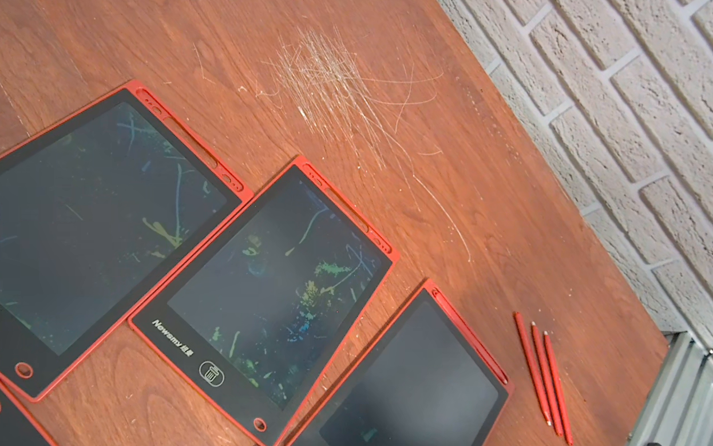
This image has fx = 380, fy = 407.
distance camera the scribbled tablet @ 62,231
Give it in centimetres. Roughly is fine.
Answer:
27 cm
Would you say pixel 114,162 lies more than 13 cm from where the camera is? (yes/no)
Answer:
Yes
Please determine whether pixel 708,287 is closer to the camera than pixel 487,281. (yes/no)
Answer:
No
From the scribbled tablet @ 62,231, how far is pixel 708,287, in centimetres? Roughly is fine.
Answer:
76 cm
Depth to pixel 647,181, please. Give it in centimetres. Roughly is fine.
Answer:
57 cm
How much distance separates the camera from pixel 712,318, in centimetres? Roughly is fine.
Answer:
57 cm
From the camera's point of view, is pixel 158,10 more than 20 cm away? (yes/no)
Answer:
Yes
